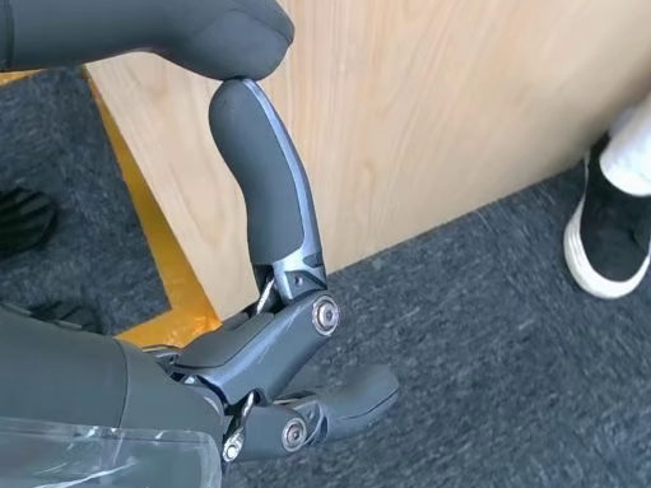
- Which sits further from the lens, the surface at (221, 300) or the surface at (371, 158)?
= surface at (221, 300)
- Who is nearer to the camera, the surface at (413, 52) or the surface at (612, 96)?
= surface at (413, 52)
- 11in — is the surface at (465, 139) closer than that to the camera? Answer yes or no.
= no
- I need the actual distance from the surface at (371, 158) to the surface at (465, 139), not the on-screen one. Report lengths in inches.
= 4.9
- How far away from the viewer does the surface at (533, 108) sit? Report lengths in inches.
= 23.6
